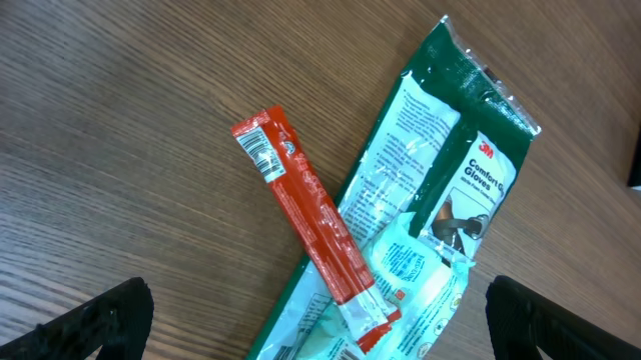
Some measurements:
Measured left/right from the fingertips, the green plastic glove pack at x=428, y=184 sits 7.6 cm right.
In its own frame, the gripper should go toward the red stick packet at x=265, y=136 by 3.2 cm left and 1.1 cm up.
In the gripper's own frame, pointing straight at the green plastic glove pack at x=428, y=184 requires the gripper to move down.
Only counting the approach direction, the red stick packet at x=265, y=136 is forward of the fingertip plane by 11.3 cm.
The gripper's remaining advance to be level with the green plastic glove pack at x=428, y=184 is 13.5 cm.
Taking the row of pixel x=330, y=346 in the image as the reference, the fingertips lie above it.
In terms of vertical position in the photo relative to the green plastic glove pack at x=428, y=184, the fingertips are further down.
